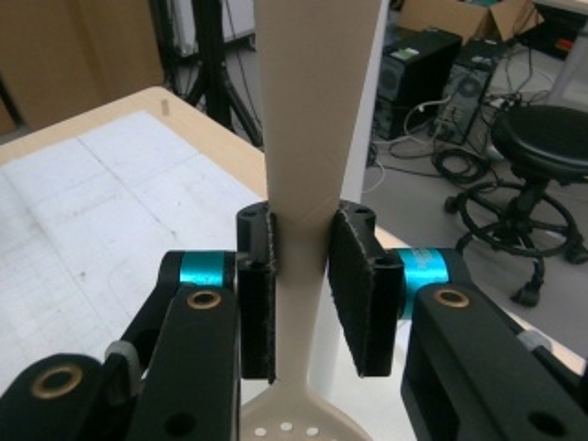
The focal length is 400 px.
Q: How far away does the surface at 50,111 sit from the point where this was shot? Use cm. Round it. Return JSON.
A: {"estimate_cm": 180}
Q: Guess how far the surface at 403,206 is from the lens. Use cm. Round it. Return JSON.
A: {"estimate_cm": 155}
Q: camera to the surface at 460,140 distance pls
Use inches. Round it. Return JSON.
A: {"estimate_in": 70}
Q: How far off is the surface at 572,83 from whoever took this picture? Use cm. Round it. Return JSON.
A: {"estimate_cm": 232}
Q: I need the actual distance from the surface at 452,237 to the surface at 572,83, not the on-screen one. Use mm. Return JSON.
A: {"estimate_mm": 1549}
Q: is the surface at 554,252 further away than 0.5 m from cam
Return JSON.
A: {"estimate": true}
